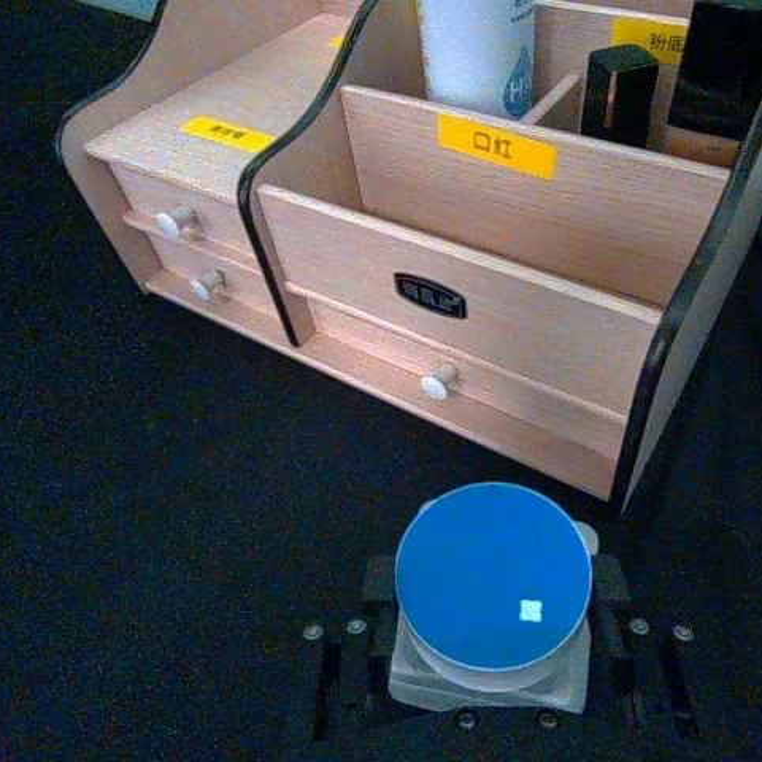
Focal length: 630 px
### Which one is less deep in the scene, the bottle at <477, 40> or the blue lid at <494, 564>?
the blue lid

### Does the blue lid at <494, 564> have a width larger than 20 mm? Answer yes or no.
yes

